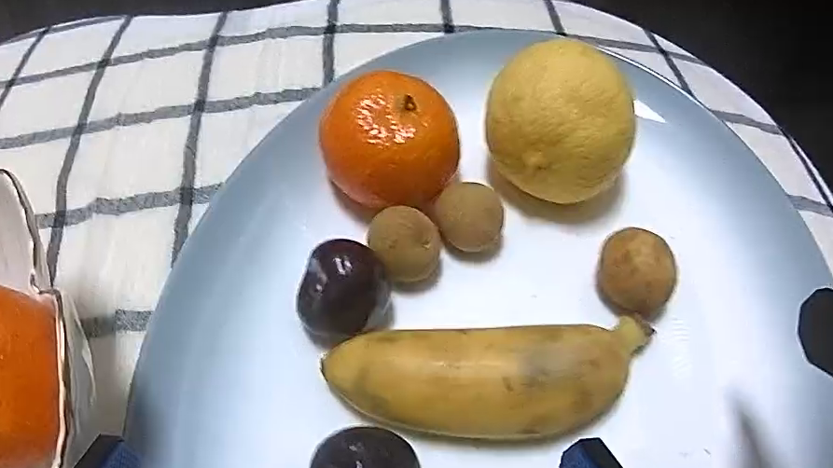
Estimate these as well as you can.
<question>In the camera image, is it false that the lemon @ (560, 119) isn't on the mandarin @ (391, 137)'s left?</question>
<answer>no</answer>
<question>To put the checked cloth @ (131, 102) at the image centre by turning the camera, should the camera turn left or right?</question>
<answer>left</answer>
